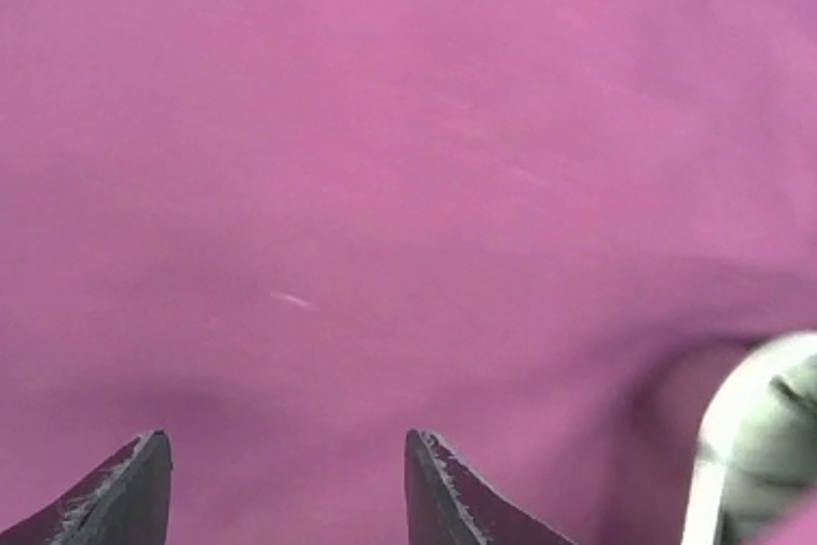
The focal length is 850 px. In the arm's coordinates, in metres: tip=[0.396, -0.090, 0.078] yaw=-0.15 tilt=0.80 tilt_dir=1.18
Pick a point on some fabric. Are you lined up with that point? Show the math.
Fabric: at (286, 122)
Going straight down, the gripper lands at: (240, 383)
Error right in the picture ~ 0.012 m
Error up in the picture ~ 0.063 m
Picture right, in the arm's axes = (cos(yaw), sin(yaw)) = (cos(-0.15), sin(-0.15)) = (0.989, -0.149)
Picture up, in the arm's axes = (-sin(yaw), cos(yaw)) = (0.149, 0.989)
Move = error right * picture right + error up * picture up = 0.012 * (0.989, -0.149) + 0.063 * (0.149, 0.989) = (0.021, 0.061) m
Goal = tip + move = (0.396, -0.090) + (0.021, 0.061) = (0.417, -0.029) m
Distance to move = sqrt(0.021**2 + 0.061**2) = 0.065 m
Lined up (within 0.02 m)? 0.065 >= 0.02, so no
